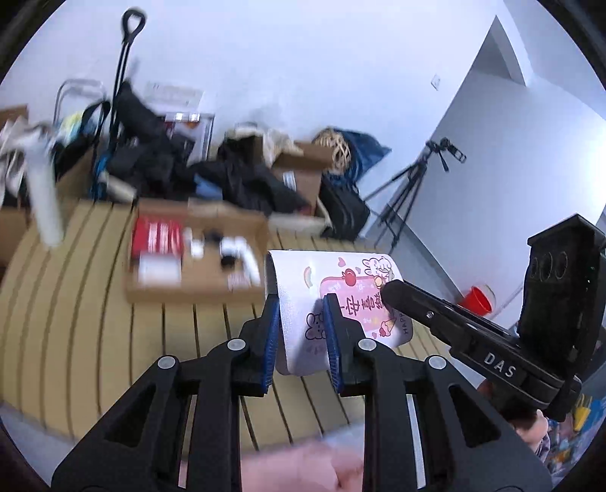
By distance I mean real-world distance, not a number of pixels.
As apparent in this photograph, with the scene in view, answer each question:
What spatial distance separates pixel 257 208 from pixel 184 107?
1.916 feet

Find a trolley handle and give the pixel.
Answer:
[128, 39]

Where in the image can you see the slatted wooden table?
(76, 303)

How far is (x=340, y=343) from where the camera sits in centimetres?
8.1

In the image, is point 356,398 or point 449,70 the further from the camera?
point 449,70

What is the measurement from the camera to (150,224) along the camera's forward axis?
41.3cm

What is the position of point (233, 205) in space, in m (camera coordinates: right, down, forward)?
(-0.184, -0.099, 0.616)

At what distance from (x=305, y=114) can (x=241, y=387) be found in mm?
1063

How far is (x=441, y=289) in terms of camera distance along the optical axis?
6.624 ft

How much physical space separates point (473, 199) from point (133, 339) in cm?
256.6

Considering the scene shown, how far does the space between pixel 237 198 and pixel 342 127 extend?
0.72 meters

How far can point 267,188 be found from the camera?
595mm

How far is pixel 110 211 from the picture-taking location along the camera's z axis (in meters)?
0.42

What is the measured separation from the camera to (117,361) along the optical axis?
9.21 inches

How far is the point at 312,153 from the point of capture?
0.88 metres

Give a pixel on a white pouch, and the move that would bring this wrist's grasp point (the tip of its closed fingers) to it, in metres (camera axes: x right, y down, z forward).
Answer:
[341, 273], offset (0.025, -0.016, 0.011)

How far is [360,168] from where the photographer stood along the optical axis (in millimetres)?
1023

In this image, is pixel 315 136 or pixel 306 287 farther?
pixel 315 136

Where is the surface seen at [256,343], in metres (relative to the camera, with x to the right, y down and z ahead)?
(-0.016, 0.038, 0.081)

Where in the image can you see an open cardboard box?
[197,280]

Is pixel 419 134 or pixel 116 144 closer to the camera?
pixel 116 144

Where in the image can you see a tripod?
(413, 189)
